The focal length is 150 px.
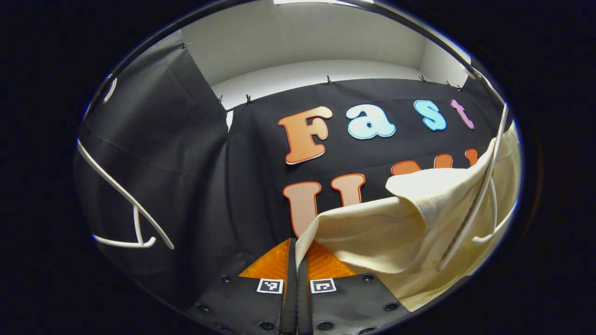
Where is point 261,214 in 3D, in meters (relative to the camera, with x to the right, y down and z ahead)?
(-0.165, 0.237, 0.636)

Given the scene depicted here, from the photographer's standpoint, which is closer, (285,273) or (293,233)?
(285,273)

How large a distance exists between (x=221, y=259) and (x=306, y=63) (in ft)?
7.36

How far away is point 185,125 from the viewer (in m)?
0.47

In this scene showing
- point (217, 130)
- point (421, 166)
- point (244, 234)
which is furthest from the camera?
point (217, 130)

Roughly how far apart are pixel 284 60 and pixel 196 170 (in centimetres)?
179.8

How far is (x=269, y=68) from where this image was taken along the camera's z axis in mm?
1412

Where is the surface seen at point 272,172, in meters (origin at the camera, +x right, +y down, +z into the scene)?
(-0.118, 0.018, 0.698)

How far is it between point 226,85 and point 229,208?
5.160 ft

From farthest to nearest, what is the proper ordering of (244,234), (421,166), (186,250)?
1. (244,234)
2. (421,166)
3. (186,250)

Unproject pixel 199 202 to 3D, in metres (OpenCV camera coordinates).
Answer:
(-0.398, 0.155, 0.497)

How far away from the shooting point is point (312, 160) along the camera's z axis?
0.65 meters

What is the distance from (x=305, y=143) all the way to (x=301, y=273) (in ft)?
2.13

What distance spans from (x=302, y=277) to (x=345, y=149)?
614mm

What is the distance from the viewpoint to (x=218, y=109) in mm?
786

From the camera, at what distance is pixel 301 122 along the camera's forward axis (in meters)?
0.74

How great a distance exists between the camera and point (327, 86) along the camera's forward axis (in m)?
0.82

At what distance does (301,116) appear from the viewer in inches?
29.70

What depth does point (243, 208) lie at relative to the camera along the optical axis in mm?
634

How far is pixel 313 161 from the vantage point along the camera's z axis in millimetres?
645

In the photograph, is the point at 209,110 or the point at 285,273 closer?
the point at 285,273

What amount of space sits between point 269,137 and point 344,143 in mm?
382

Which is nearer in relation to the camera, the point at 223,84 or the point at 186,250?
the point at 186,250
